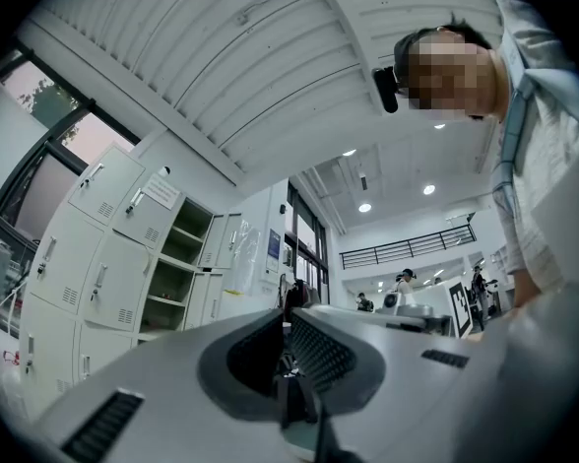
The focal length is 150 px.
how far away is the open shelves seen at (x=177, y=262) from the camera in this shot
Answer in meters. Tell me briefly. 0.74 metres from the camera.
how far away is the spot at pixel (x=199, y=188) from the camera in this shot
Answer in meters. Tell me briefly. 1.47 metres from the camera.
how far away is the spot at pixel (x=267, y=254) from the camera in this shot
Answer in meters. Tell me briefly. 2.27 metres from the camera.
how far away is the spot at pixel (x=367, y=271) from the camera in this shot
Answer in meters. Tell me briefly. 5.48 metres from the camera.
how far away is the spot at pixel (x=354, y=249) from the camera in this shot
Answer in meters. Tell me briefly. 6.08 metres from the camera.
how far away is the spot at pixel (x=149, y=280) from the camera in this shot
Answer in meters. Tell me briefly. 0.58 metres from the camera.
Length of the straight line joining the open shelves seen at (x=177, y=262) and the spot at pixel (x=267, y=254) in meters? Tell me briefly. About 1.58 metres apart.
